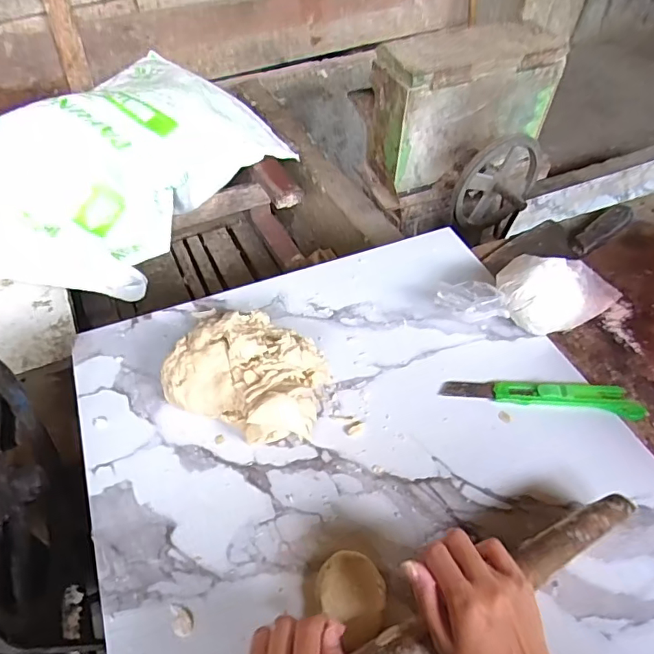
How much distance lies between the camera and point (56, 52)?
125.6 cm

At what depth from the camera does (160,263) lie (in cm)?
119.6

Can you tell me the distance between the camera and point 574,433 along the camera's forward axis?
49.4 centimetres

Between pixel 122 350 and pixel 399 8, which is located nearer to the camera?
pixel 122 350

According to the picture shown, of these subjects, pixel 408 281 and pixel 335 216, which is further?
pixel 335 216

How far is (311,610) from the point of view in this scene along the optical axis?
1.307 feet

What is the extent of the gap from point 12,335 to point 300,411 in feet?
2.04

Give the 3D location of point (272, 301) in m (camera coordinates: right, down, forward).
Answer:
(-0.065, -0.031, 0.616)

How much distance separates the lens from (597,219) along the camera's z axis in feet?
2.31

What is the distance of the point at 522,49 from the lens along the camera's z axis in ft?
3.00

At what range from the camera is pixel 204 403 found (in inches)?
19.39

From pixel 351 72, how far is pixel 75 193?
3.369ft

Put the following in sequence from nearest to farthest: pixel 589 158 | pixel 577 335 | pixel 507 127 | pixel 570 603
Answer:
pixel 570 603 < pixel 577 335 < pixel 507 127 < pixel 589 158

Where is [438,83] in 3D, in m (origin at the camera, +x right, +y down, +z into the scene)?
(0.191, -0.417, 0.883)

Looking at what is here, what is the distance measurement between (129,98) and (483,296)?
2.543 feet

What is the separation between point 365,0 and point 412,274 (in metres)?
1.34

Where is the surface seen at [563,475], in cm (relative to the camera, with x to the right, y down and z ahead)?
(21.7, 13.6, 47.2)

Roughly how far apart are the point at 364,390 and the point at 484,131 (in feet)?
2.35

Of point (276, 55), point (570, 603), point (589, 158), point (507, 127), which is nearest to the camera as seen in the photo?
point (570, 603)

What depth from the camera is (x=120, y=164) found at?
3.011 ft

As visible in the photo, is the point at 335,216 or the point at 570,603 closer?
the point at 570,603

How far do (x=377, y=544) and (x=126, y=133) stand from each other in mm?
818

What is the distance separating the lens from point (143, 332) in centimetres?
58.4
